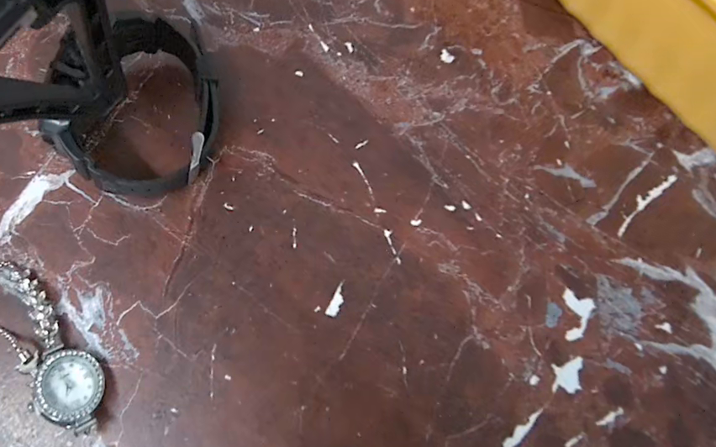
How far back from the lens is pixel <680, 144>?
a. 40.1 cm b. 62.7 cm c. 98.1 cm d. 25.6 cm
d.
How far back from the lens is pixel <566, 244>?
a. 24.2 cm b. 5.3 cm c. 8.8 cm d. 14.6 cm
a.
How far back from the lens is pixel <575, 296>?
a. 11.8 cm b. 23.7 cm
b.
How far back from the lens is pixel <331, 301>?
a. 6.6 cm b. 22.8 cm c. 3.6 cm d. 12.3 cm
b.
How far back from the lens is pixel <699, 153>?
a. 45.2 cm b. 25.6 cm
b.
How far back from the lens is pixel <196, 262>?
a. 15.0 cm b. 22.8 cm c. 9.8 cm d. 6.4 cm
b.
